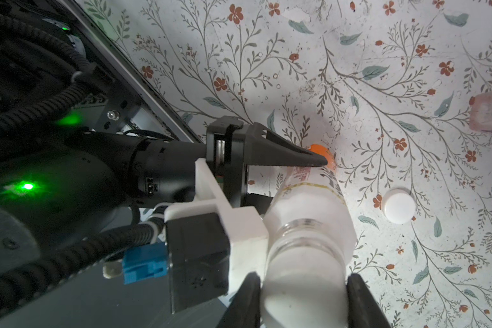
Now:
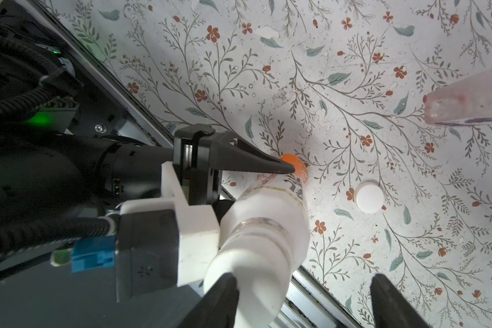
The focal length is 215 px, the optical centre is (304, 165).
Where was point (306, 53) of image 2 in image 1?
[340, 41]
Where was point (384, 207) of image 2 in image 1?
[413, 218]
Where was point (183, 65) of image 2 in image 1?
[202, 49]
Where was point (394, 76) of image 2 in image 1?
[439, 73]
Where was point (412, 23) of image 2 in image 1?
[466, 10]
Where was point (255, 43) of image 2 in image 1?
[283, 27]
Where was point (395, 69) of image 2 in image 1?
[441, 64]
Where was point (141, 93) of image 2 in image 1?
[156, 78]
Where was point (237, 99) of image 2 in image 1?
[259, 90]
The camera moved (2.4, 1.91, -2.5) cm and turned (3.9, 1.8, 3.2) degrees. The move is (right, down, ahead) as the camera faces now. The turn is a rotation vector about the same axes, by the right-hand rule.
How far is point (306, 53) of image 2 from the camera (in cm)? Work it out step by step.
Match in image 1: (340, 41)
Lens distortion: small, but non-square pixels can throw off triangulation
Estimated depth ~ 28.8 cm
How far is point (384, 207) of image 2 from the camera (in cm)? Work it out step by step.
Match in image 1: (413, 218)
Lens distortion: small
With the camera's turn undone = (413, 218) rotated by (-3.9, -1.8, -3.2) degrees = (410, 227)
Shift in x = 410 - 384 = 26 px
Pixels from centre = 410 - 304 = 106 px
Depth = (focal length * move right - pixels from centre * move ahead) / shift = (215 * 2.4 - 106 * (-2.5)) / 26 = (516 - (-265)) / 26 = 781 / 26 = 30.0 cm
